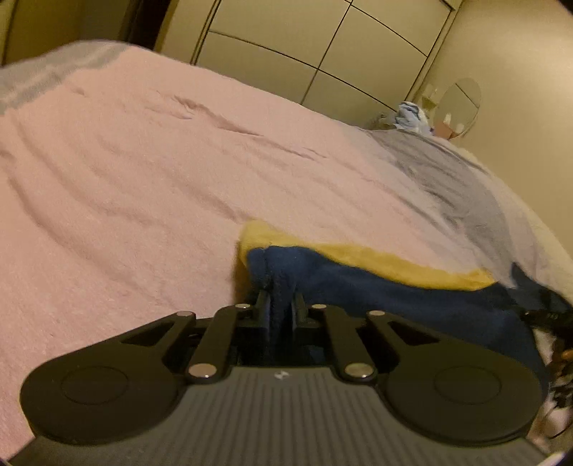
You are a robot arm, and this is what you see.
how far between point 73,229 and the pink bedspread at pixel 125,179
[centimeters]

9 centimeters

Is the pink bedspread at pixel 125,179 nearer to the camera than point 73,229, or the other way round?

point 73,229

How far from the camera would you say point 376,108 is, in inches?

75 inches

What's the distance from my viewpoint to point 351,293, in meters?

0.18 meters

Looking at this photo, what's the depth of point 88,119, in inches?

11 inches

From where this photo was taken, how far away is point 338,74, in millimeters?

1696 millimeters

